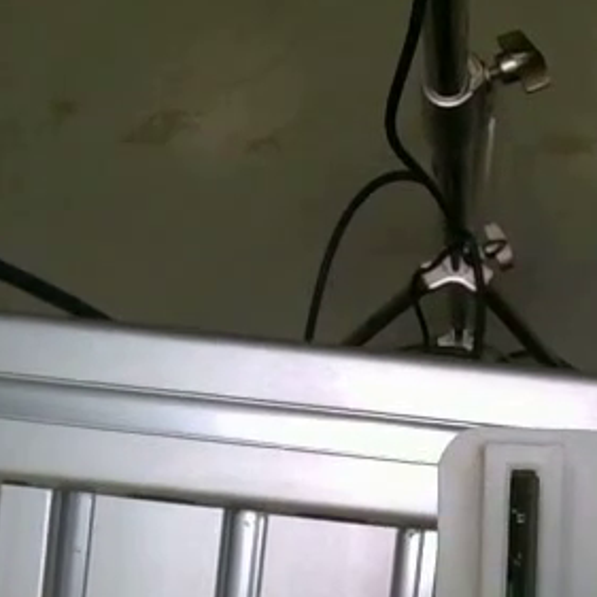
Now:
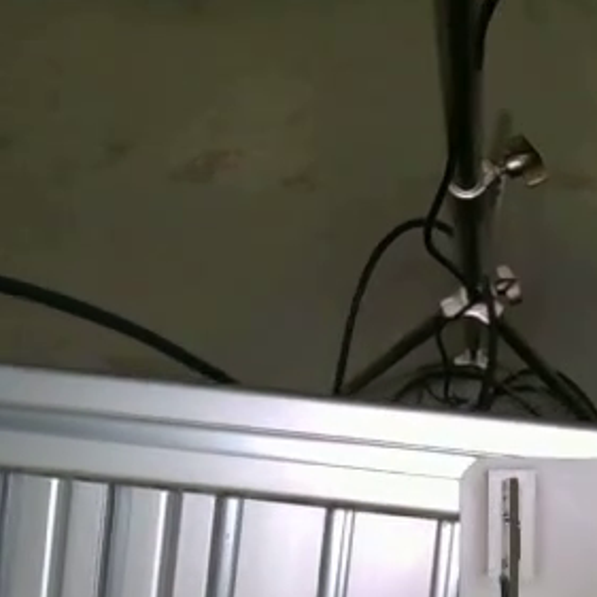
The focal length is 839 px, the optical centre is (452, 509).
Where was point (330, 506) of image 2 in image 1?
[231, 506]
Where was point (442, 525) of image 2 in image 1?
[407, 537]
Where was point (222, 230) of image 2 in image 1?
[181, 195]
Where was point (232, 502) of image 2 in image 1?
[81, 498]
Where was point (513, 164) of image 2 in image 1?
[507, 65]
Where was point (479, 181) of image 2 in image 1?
[463, 85]
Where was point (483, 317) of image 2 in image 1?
[469, 284]
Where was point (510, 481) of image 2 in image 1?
[524, 469]
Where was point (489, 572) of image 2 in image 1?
out of view
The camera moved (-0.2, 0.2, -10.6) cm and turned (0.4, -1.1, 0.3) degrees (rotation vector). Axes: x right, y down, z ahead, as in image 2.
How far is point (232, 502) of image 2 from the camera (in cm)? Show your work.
Match in image 1: (81, 498)
Lens distortion: small
With the camera's turn undone = (81, 498) rotated by (-0.4, 1.1, -0.3) degrees = (100, 506)
Shift in x = 100 - 232 = -132 px
Pixels from centre = 100 - 452 = -352 px
Depth = (focal length * move right - pixels from centre * move ahead) / shift = (839 * (-0.2) - (-352) * (-10.6)) / (-132) = (-167.8 - 3731.2) / (-132) = -3899 / (-132) = 29.5 cm
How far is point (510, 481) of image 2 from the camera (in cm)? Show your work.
Match in image 1: (524, 469)
Lens distortion: small
With the camera's turn undone = (524, 469) rotated by (-0.4, 1.1, -0.3) degrees = (540, 474)
Shift in x = 540 - 510 = 30 px
Pixels from centre = 540 - 452 = 88 px
Depth = (focal length * move right - pixels from centre * move ahead) / shift = (839 * (-0.2) - 88 * (-10.6)) / 30 = (-167.8 - (-932.8)) / 30 = 765 / 30 = 25.5 cm
